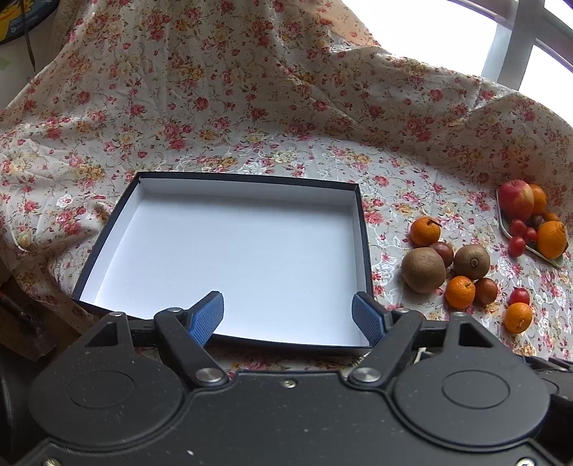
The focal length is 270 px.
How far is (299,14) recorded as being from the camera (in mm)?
375

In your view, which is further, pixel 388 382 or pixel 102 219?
pixel 102 219

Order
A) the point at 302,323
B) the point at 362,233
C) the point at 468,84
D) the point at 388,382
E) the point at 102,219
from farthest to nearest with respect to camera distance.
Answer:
the point at 468,84 → the point at 102,219 → the point at 362,233 → the point at 302,323 → the point at 388,382

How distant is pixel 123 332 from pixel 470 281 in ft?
1.08

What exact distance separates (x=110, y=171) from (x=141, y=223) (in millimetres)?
145

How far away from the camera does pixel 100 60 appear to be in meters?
0.30

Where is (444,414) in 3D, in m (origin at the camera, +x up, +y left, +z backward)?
(-0.039, -0.034, -0.041)

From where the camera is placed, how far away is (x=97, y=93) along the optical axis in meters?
0.33

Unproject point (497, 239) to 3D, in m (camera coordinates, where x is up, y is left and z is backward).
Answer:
(-0.010, -0.342, -0.341)

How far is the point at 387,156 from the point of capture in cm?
45.6

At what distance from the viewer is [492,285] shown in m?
0.26

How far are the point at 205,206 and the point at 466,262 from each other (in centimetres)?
34.6

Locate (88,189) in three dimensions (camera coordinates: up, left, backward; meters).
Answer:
(0.074, 0.337, -0.351)

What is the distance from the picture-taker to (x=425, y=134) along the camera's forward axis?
1.394ft

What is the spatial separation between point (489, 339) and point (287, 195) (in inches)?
12.28

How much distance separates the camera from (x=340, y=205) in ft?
1.19

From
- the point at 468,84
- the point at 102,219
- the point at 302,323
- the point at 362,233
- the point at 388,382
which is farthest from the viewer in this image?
the point at 468,84

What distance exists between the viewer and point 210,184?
13.87 inches

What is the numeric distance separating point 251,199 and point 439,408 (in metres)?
0.34

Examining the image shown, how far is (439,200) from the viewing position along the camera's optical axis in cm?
38.8

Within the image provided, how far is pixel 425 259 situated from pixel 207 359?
0.872 feet

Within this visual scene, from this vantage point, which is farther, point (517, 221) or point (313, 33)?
point (313, 33)

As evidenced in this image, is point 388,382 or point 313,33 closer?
point 388,382
